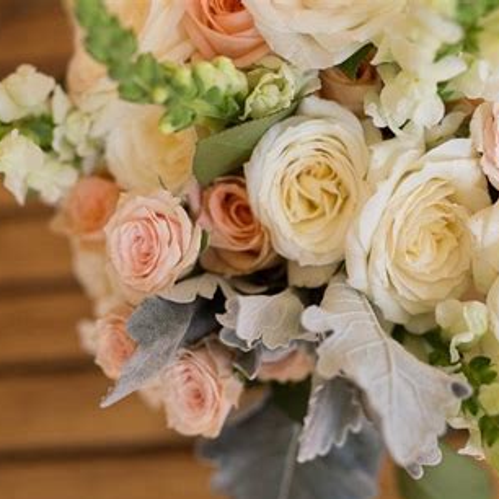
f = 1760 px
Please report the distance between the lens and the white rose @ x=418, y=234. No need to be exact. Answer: ~28in
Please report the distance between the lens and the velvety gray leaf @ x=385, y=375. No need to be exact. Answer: ~27in
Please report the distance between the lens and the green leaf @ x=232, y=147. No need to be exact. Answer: ~29in
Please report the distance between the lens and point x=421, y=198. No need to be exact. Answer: ~28in
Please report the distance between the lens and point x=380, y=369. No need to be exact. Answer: ~27in
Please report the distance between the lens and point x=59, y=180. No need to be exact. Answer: ~31in
